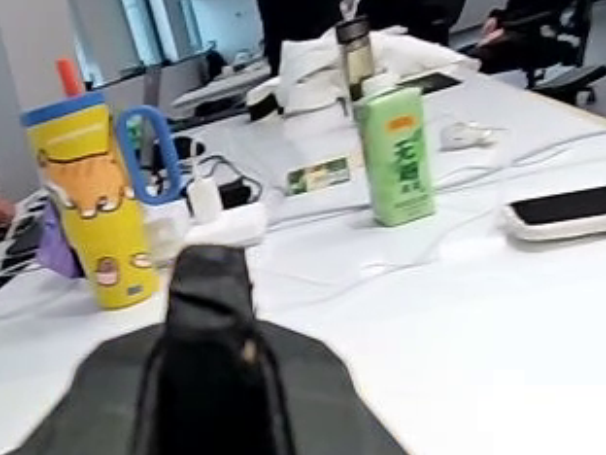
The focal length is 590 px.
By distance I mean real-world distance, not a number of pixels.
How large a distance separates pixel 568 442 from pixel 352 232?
372mm

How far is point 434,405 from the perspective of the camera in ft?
1.068

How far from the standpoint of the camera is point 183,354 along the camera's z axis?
0.246 ft

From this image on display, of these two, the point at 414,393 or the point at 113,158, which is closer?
the point at 414,393

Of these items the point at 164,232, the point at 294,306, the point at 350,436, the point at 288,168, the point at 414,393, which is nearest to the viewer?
the point at 350,436

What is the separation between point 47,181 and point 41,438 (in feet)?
1.737

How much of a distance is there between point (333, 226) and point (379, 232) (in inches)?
2.70

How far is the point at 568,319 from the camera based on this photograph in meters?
0.385

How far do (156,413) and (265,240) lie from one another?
0.613 meters

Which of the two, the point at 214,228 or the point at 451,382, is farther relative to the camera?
the point at 214,228

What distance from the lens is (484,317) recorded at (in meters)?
0.409

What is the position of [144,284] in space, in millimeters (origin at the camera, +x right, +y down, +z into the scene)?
(-161, 57, 589)

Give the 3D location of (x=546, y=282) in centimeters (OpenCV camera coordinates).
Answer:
(16.1, 4.0, 43.7)

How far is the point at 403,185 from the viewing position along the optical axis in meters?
0.605

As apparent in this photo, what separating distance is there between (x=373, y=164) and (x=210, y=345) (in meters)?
0.541

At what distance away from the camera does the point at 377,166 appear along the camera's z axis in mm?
603

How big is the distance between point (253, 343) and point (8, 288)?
0.787 meters

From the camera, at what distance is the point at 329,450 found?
0.209 feet

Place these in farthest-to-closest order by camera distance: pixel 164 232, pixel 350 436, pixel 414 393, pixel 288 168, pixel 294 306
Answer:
pixel 288 168
pixel 164 232
pixel 294 306
pixel 414 393
pixel 350 436

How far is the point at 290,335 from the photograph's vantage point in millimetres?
86

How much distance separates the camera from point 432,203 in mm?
622

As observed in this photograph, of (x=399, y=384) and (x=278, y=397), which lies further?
(x=399, y=384)

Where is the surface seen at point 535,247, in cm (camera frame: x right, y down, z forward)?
(17.4, 1.9, 49.9)
